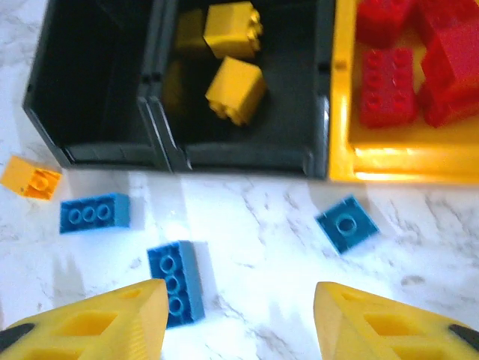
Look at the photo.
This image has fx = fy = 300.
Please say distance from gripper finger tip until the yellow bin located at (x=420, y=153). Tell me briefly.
That's about 0.149 meters.
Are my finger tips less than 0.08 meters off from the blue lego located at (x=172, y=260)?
No
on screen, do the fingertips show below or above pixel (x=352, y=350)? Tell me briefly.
The fingertips appear above pixel (x=352, y=350) in the shot.
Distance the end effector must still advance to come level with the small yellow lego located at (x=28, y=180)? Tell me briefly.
I'd say 0.189 meters.
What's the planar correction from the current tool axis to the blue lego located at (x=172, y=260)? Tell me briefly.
Move 0.056 meters to the left and 0.084 meters down.
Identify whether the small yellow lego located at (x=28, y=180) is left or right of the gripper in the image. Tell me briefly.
Left, judging by the image.
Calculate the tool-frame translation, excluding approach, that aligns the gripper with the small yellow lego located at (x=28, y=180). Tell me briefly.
Shift 0.209 meters to the left and 0.046 meters down.
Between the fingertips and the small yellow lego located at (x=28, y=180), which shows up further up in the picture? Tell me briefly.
In the picture, the small yellow lego located at (x=28, y=180) appears further up.
